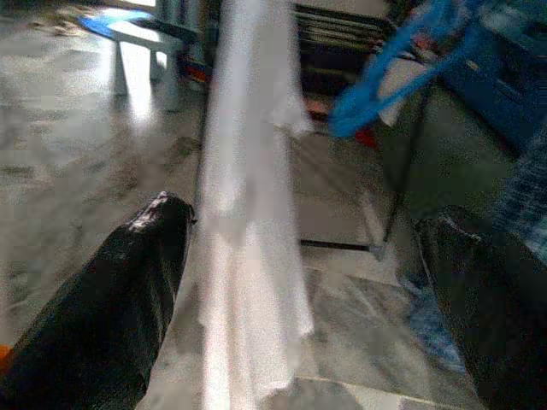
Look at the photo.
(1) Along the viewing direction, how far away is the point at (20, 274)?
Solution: 80 centimeters
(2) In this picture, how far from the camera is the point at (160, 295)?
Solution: 7 centimeters
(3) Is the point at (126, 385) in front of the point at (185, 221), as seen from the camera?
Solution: yes
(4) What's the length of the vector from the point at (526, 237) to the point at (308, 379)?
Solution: 50 centimeters
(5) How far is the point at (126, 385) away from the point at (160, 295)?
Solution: 2 centimeters
